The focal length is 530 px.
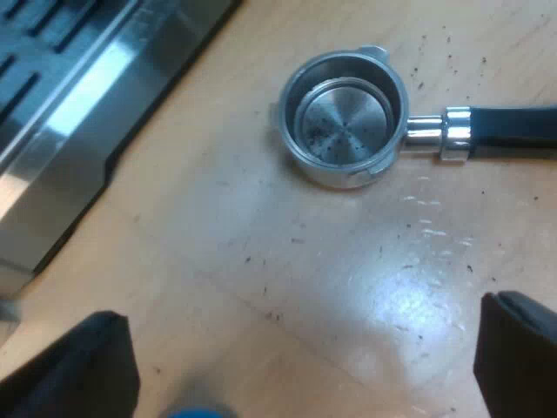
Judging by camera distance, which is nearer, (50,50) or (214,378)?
(50,50)

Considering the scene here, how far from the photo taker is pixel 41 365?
93 mm

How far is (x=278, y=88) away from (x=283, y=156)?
38mm

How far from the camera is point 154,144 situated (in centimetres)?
28.3

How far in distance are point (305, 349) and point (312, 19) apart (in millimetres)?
177

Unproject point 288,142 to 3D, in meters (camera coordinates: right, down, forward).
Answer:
(0.001, -0.037, 0.240)

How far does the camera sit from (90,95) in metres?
0.23

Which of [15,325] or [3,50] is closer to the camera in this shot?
[3,50]

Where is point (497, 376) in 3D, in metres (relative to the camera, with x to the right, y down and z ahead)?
(0.043, 0.031, 0.109)

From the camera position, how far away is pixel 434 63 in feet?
0.93

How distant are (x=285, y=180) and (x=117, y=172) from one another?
3.50 inches

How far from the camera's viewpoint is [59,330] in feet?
0.87

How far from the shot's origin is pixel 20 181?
0.745 ft

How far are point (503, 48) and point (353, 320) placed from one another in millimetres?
164

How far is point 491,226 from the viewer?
26.3cm

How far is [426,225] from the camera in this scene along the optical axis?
0.870ft

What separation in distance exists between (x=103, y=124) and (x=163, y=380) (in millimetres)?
125

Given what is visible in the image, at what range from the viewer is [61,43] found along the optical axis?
234 mm

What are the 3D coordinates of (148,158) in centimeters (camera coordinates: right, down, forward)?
(-7.3, -3.4, 28.1)

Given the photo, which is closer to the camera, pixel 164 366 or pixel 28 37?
pixel 28 37

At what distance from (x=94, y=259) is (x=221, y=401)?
0.10 m
